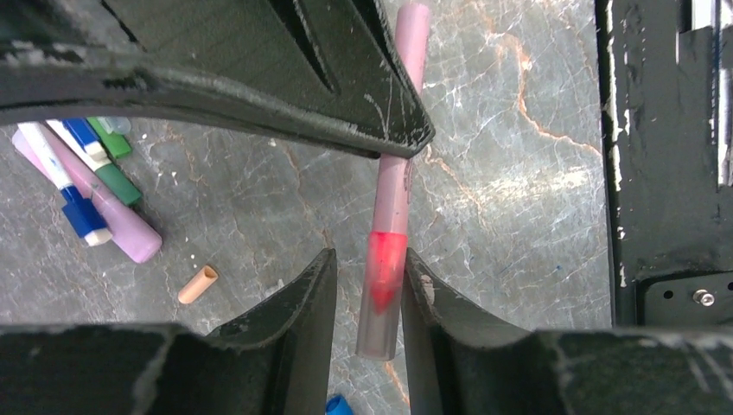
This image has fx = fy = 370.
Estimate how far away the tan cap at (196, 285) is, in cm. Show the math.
Real size ≈ 3.3 cm
Endpoints: (180, 302), (214, 269)
Size in pixels = √((214 - 180)² + (302 - 269)²) = 47 px
Depth = focal length × real size / size in pixels = 370 × 3.3 / 47 = 26.0 cm
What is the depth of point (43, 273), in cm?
28.0
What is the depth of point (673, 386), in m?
0.03
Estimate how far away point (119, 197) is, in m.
0.25
